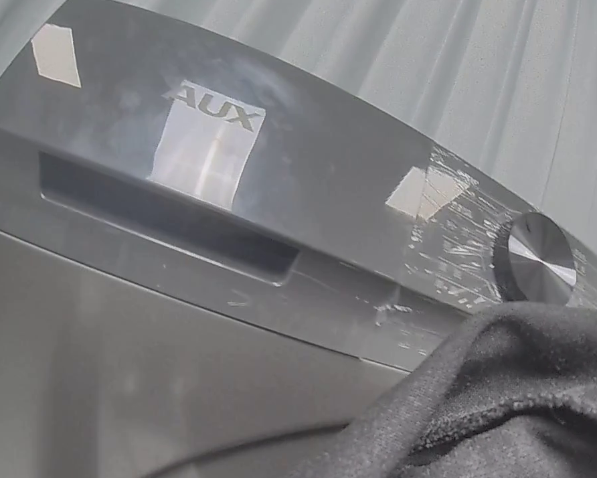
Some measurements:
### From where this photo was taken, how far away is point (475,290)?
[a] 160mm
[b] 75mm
a

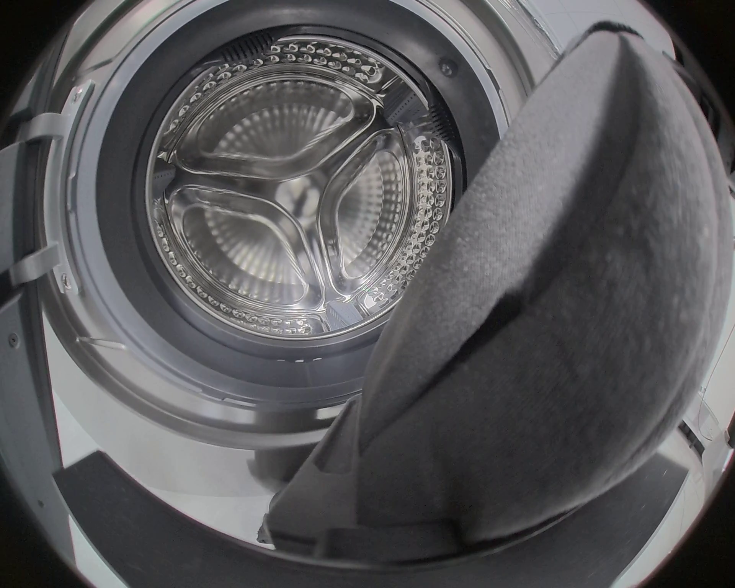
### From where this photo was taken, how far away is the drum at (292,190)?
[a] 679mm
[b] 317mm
b

